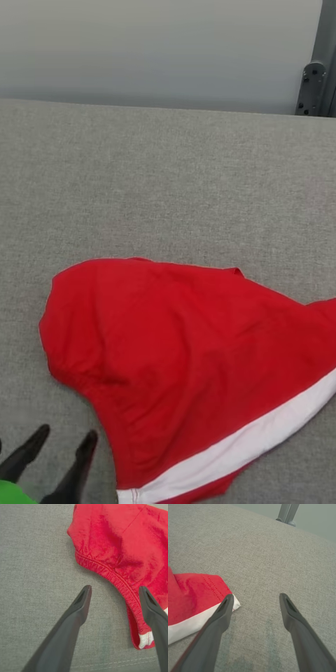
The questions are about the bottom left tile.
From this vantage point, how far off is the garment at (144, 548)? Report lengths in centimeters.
About 14.9 cm.
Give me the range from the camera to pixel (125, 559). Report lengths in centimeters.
About 14.9 cm.
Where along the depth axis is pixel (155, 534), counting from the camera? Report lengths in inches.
About 6.5 in.
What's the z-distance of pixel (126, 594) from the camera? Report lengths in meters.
About 0.152 m.
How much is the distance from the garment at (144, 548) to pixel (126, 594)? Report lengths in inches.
About 2.7 in.
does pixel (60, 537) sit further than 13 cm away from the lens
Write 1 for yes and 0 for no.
1
